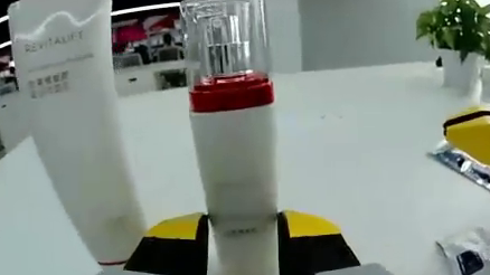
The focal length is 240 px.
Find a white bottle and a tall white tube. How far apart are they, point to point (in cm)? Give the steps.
White bottle: pixel (226, 36), depth ≈ 8.4 cm
Tall white tube: pixel (59, 25), depth ≈ 8.3 cm
Gap in the image plane ≈ 7.9 cm
Depth gap = 8.4 - 8.3 = 0.1 cm
Total distance = sqrt(gap in the image plane^2 + depth gap^2) = sqrt(7.9^2 + 0.1^2) = 7.9 cm
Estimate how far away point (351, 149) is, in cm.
29.6
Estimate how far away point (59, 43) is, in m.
0.084
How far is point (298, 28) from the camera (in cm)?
277.8
